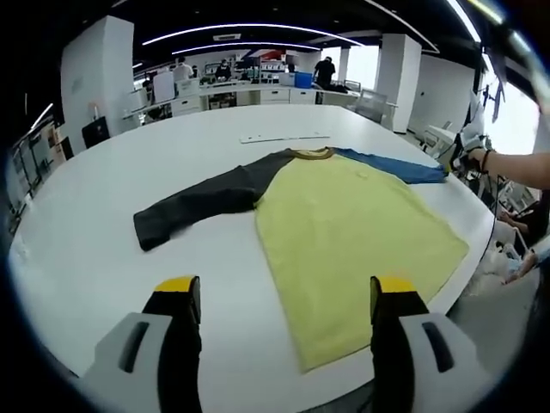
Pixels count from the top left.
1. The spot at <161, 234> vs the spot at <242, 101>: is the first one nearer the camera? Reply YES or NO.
YES.
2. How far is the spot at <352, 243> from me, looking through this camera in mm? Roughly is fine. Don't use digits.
Two hundred forty-five millimetres.
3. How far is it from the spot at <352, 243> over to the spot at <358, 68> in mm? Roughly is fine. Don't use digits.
Six thousand seventy-nine millimetres.
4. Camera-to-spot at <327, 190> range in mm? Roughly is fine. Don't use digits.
Three hundred thirty-two millimetres.
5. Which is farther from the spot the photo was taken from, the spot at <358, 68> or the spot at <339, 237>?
The spot at <358, 68>.
